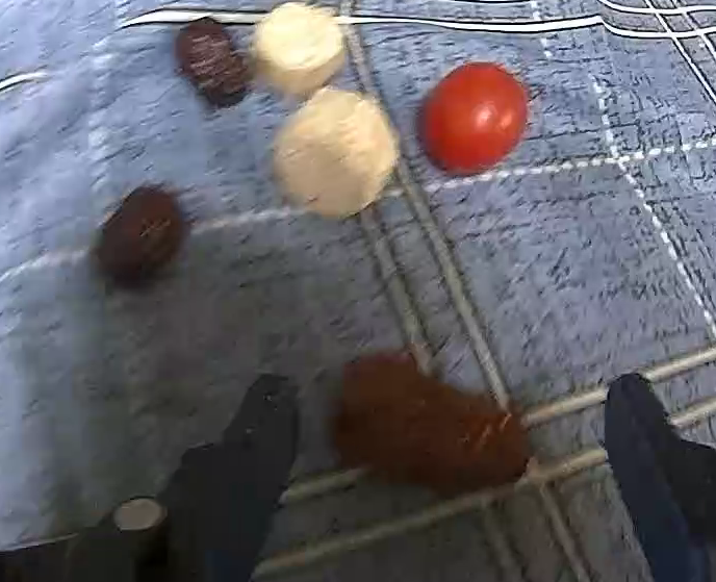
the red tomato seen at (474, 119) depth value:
16.7 centimetres
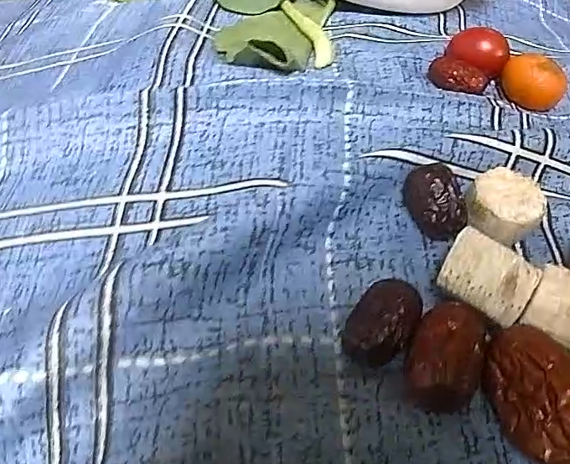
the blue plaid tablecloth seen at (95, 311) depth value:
14.1 centimetres
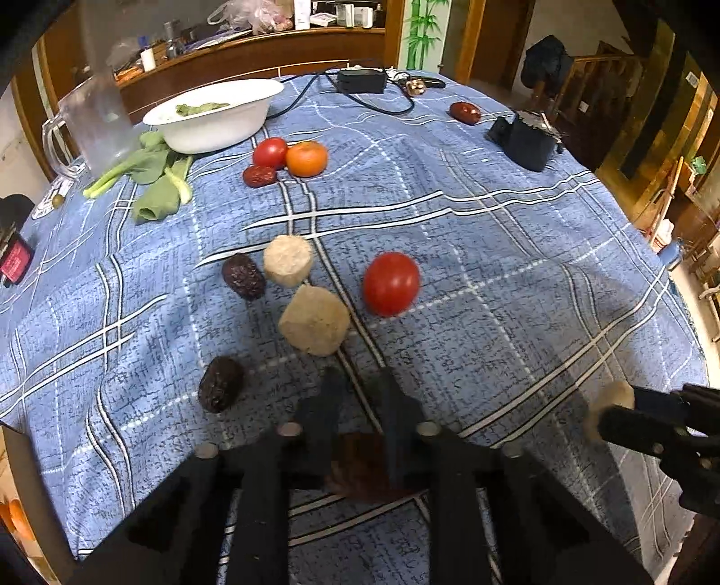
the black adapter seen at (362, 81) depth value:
30.7 centimetres
